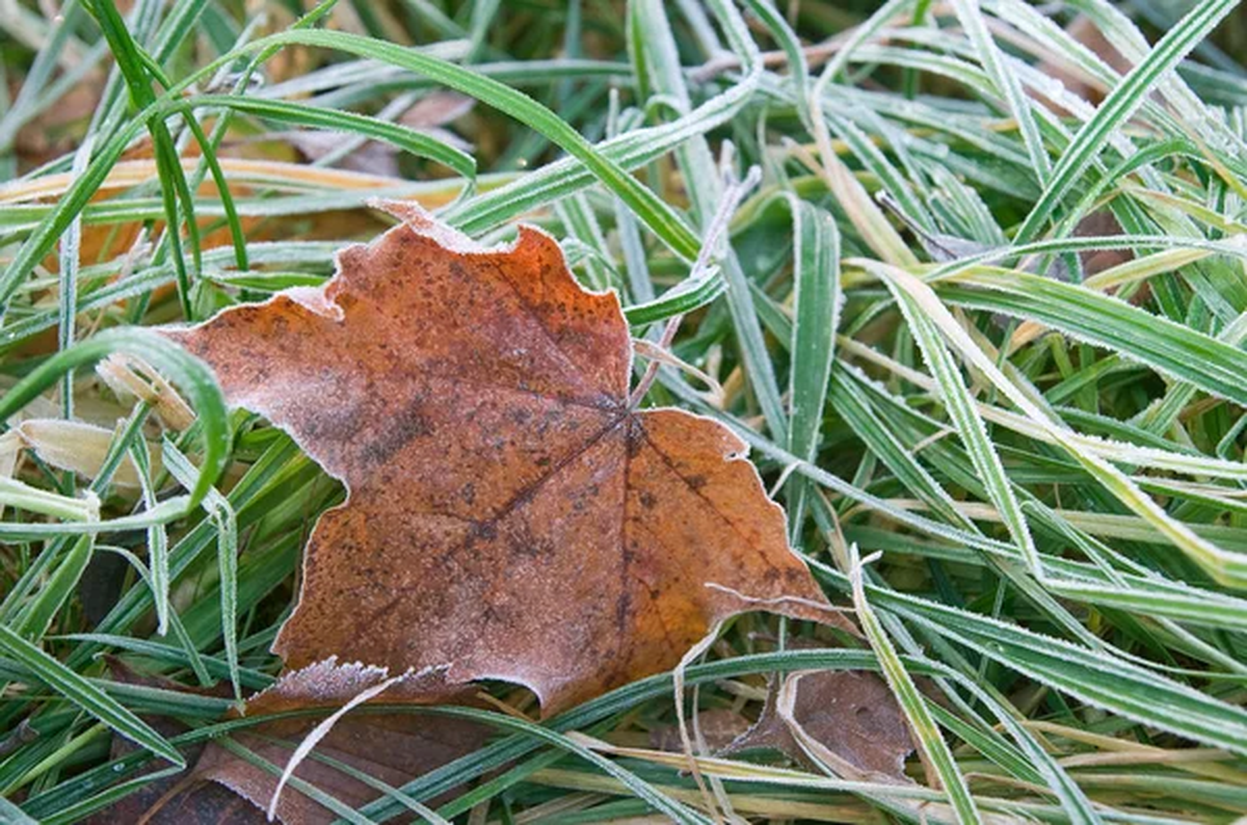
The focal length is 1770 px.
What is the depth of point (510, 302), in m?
0.221
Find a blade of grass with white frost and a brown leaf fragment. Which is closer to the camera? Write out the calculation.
Blade of grass with white frost: at (811, 337), depth ≈ 25.4 cm
Brown leaf fragment: at (499, 472), depth ≈ 22.1 cm
Depths: 22.1 < 25.4
Closer: brown leaf fragment
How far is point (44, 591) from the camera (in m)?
0.221
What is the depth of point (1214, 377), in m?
0.225
